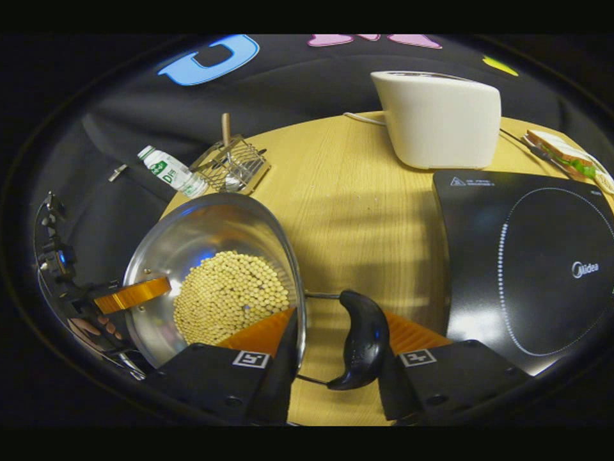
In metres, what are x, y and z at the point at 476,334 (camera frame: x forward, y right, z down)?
(0.068, 0.111, 0.078)

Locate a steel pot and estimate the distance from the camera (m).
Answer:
(203, 231), 0.222 m

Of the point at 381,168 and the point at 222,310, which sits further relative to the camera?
the point at 381,168

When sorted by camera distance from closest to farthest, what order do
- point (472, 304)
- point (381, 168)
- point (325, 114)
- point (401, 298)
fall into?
1. point (472, 304)
2. point (401, 298)
3. point (381, 168)
4. point (325, 114)

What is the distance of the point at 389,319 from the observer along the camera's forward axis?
10.7 centimetres

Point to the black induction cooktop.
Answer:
(528, 269)

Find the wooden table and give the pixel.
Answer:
(355, 192)

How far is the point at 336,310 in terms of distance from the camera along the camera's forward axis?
0.166 m

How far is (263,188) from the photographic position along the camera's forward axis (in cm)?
32.3

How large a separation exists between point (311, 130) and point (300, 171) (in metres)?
0.180

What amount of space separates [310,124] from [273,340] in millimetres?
505

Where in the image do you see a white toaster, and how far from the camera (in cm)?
[439, 118], 11.6 cm

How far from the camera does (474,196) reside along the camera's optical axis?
118 millimetres

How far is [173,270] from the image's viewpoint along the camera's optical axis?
0.224 metres

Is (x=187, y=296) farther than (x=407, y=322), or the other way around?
(x=187, y=296)

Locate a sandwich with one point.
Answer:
(567, 153)

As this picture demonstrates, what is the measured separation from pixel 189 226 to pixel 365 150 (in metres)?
0.284

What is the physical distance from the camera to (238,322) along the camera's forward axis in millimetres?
178

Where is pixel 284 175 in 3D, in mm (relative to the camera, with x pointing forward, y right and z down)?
(317, -39, -106)

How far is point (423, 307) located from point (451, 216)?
0.091m

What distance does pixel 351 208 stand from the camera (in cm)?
22.2

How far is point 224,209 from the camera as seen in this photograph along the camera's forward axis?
19.1cm
